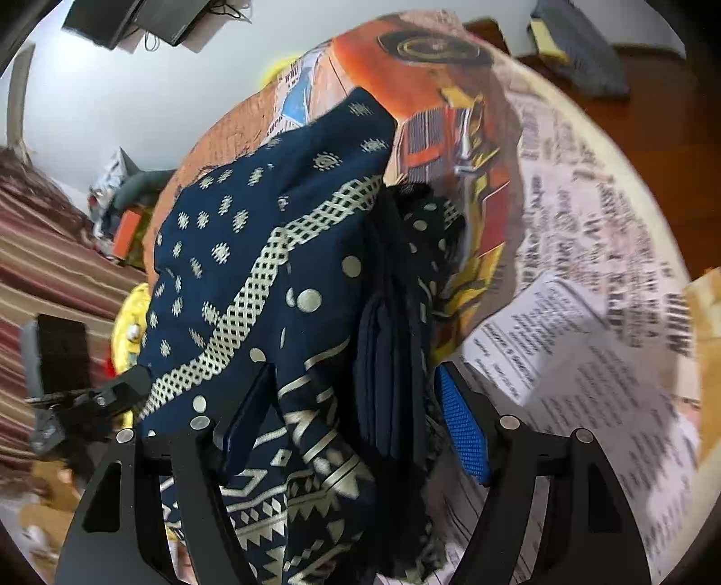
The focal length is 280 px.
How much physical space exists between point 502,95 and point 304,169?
0.689ft

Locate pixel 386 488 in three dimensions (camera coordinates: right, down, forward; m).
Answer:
(0.012, 0.070, 0.084)

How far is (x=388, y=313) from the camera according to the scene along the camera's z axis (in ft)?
0.34

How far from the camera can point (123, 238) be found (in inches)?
41.54

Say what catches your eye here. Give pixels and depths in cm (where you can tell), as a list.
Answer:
- striped cloth (45, 252)
- printed paper sheet (541, 342): 9.8 cm

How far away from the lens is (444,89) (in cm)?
20.5

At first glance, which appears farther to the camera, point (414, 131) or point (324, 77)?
point (324, 77)

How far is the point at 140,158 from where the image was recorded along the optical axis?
1095mm

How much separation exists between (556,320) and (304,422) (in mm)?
113

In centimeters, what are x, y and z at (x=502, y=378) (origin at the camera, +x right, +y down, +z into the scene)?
(6.1, 3.3, 9.9)

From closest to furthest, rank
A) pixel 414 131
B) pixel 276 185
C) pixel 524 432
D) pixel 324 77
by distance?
pixel 524 432 → pixel 276 185 → pixel 414 131 → pixel 324 77

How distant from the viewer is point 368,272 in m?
0.11

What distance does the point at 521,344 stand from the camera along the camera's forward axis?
0.338 ft

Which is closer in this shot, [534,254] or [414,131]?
[534,254]

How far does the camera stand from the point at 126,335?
0.47 m

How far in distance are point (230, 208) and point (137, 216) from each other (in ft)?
4.82

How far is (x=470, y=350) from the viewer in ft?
0.38

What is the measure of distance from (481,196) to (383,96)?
0.17 m
